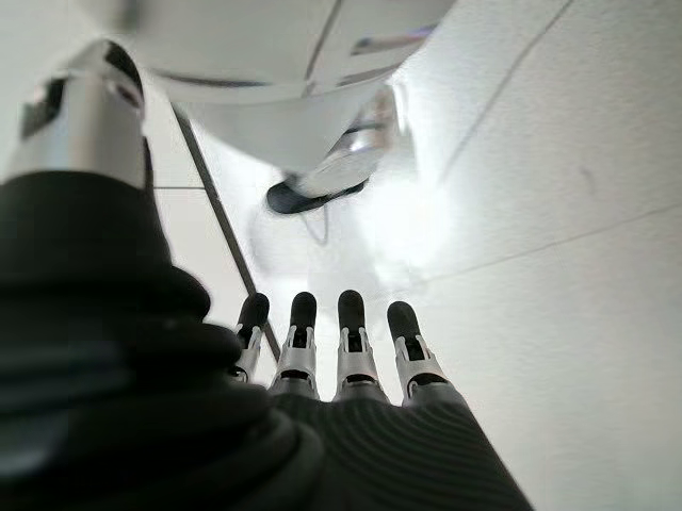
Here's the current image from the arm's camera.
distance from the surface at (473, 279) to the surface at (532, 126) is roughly 0.27 m
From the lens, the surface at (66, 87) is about 0.06 m away.
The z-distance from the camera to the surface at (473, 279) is 0.61 m.
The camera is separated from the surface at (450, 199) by 0.59 m.
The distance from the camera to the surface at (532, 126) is 0.56 m.
